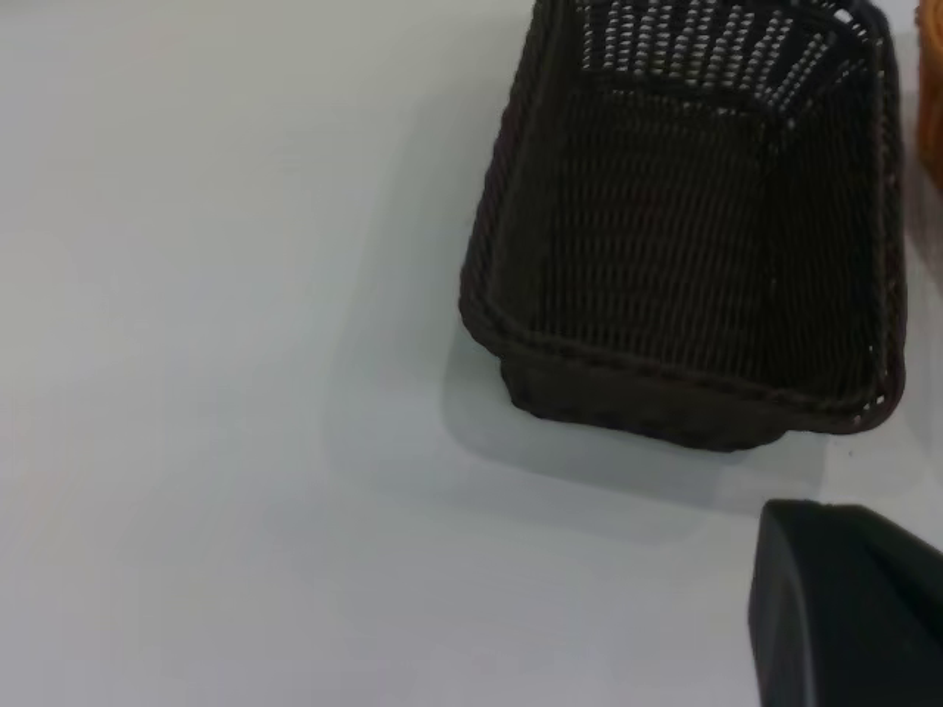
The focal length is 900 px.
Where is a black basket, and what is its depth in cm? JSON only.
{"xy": [693, 221], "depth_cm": 57.3}
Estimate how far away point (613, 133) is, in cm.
60.8
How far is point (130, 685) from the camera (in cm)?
43.6
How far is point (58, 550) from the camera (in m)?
0.468
